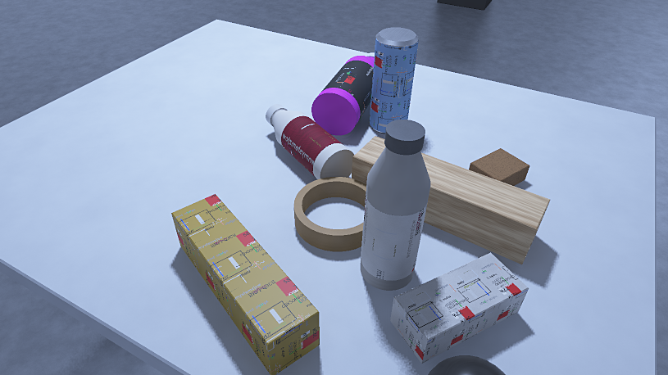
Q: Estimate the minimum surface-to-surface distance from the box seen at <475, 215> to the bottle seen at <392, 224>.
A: ~5.4 centimetres.
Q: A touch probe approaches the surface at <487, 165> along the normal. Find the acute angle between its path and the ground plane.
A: ~90 deg.
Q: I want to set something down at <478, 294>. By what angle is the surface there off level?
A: ~0 deg.
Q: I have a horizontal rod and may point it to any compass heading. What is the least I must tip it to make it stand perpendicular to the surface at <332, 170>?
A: ~0 deg.
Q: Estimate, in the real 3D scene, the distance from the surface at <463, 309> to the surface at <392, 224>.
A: ~9.0 centimetres.
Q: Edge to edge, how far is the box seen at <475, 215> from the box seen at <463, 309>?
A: ~3.6 centimetres.
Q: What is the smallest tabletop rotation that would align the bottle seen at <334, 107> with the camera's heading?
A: ~20 deg.
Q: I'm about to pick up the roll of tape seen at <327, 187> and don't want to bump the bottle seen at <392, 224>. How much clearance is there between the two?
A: ~1.1 centimetres.
